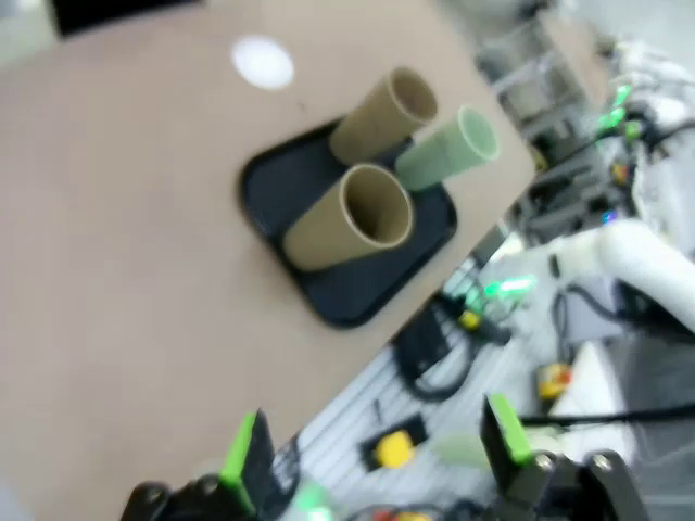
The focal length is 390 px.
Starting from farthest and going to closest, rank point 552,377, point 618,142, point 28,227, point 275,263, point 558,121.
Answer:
point 558,121 → point 618,142 → point 552,377 → point 275,263 → point 28,227

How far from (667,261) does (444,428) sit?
55.6cm

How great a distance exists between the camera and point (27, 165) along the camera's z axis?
0.33 m

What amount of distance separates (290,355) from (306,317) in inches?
2.07

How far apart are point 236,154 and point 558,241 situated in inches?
28.99

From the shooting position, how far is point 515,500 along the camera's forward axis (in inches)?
2.95

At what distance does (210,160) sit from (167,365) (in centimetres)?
25.1

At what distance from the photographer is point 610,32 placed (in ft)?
10.69

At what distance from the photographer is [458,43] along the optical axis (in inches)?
34.19

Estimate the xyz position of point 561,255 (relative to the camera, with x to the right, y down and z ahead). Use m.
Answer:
(0.482, -0.027, 0.804)

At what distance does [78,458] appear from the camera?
313 millimetres

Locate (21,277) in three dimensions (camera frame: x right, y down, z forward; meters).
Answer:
(-0.343, 0.010, 0.317)

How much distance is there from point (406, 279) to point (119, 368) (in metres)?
0.40

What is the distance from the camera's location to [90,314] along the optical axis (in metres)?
0.35

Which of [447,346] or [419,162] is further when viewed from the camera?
[447,346]

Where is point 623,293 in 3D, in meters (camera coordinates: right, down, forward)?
(1.721, 0.161, 2.051)

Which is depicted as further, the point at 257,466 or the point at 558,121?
the point at 558,121

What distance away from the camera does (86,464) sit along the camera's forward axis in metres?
0.32

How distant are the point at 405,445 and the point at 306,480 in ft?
0.63

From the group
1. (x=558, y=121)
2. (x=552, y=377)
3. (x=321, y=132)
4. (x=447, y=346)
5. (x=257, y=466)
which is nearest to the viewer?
(x=257, y=466)

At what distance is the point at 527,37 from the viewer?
8.579 feet

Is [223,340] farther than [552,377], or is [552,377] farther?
[552,377]

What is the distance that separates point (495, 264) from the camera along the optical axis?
0.93m
